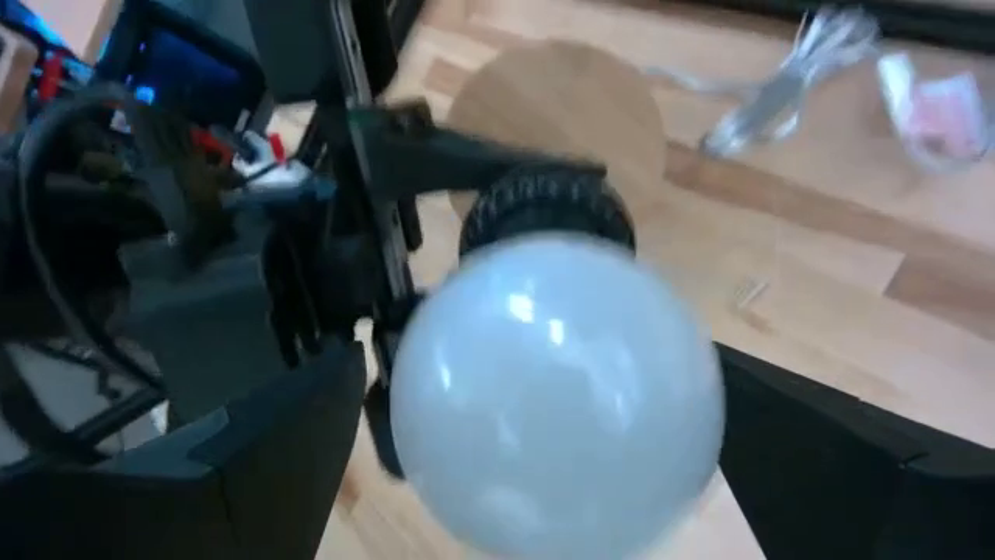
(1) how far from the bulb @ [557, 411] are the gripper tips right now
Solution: Approx. 1.3 in.
